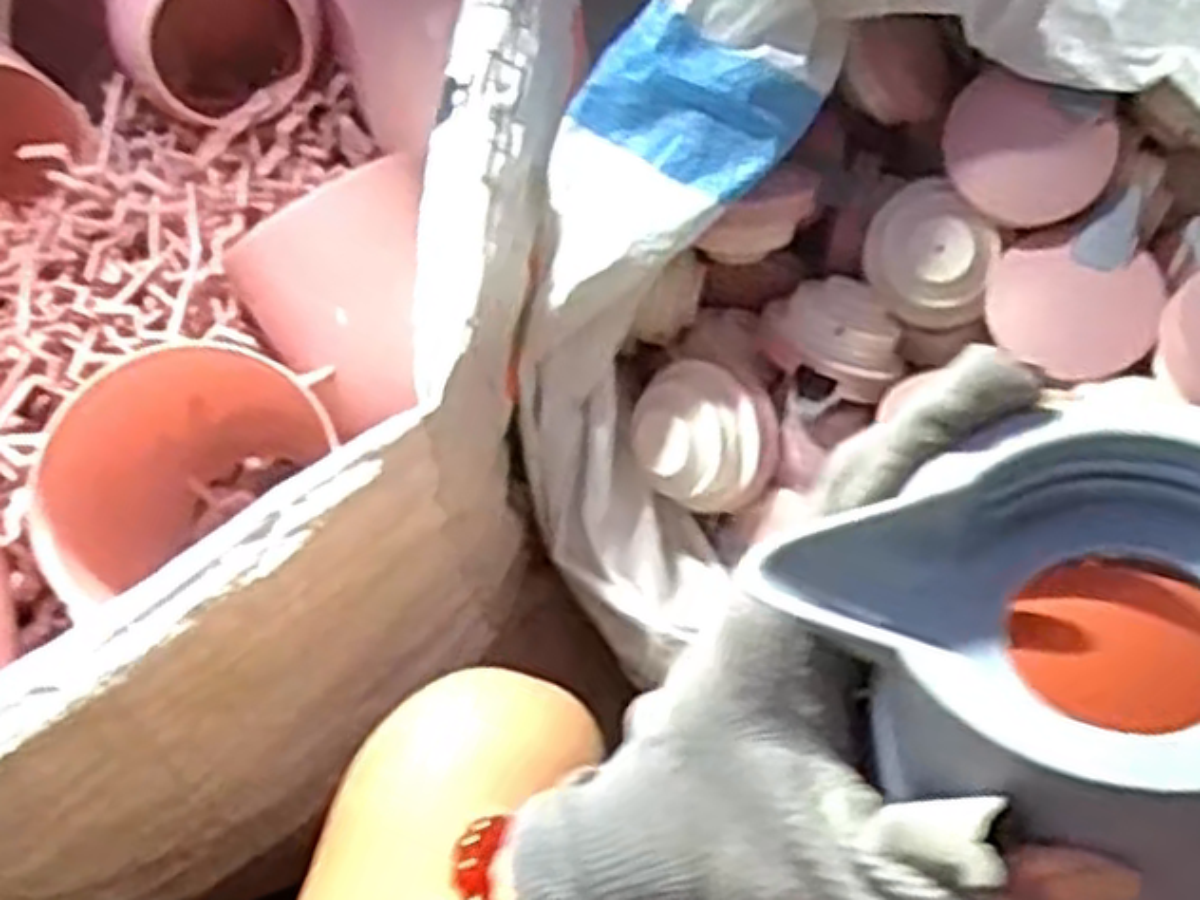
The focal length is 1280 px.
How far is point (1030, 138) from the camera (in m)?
0.66
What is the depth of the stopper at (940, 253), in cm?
70.8
